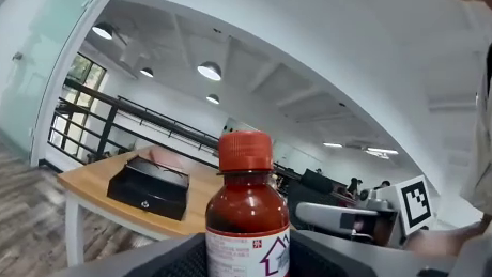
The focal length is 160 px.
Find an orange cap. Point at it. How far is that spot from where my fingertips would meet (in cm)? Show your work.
Where the fingertips would meet: at (253, 223), depth ≈ 11.0 cm
Orange cap: at (244, 150), depth ≈ 9.3 cm
Ahead = object depth - fingertip depth = 9.3 - 11.0 = -1.7 cm
Right of the fingertips ≈ -0.7 cm
Down from the fingertips ≈ -5.3 cm
Total distance = sqrt(ahead^2 + right^2 + down^2) = sqrt((-1.7)^2 + (-0.7)^2 + (-5.3)^2) = 5.6 cm
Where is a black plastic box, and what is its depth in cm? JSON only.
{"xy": [149, 186], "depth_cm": 51.3}
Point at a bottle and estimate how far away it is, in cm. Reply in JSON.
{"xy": [246, 216], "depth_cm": 8.3}
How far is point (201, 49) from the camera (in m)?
4.588
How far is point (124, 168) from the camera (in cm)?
49.8
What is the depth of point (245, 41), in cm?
160.7
